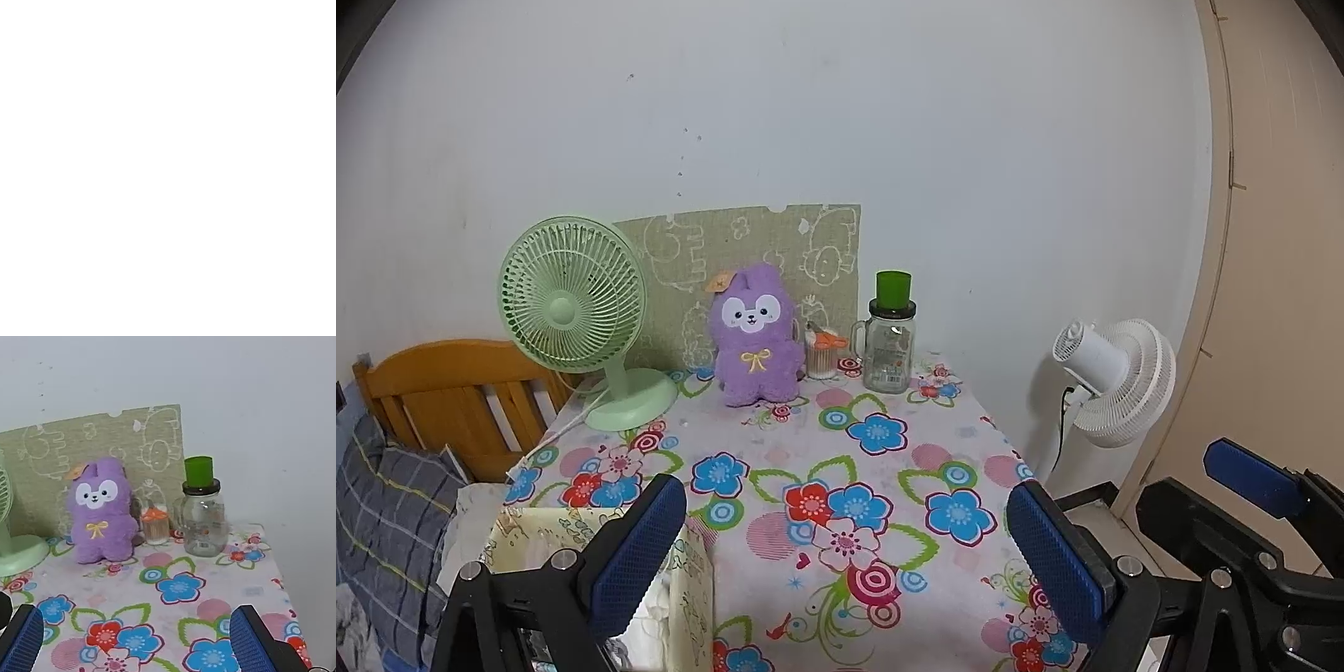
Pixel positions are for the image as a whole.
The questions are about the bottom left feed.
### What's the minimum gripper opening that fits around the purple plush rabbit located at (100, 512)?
12.4 cm

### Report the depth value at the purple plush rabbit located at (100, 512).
64.8 cm

